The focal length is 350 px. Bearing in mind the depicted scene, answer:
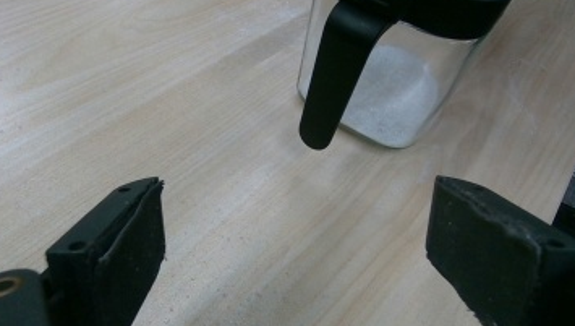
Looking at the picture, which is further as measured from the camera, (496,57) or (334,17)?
(496,57)

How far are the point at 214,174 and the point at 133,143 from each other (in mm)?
44

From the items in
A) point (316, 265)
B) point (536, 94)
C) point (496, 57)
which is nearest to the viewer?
point (316, 265)

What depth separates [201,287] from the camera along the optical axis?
0.431ft

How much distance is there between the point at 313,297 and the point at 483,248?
7.4cm

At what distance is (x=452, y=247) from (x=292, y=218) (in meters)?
0.078

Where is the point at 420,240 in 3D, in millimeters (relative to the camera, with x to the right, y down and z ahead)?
(58, 34, 157)

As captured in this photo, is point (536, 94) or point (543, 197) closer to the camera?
point (543, 197)

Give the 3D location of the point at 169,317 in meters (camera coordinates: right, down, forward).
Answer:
(-0.043, 0.056, 0.123)

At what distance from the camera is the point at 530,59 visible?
0.259 meters

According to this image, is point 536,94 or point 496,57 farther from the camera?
point 496,57

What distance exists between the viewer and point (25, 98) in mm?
176

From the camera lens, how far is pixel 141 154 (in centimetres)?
16.5

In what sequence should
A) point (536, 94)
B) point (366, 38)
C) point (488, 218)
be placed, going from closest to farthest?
point (488, 218)
point (366, 38)
point (536, 94)

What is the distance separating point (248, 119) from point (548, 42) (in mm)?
244

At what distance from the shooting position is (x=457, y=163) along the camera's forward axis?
0.188m

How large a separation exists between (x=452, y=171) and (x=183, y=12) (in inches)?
7.85

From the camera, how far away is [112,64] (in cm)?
20.0

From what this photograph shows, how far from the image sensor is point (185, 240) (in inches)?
5.60

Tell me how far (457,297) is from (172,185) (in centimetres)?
12.9

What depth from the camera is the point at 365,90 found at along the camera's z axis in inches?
6.53

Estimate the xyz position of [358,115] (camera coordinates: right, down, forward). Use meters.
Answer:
(0.035, -0.023, 0.177)

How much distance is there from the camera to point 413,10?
0.128 m
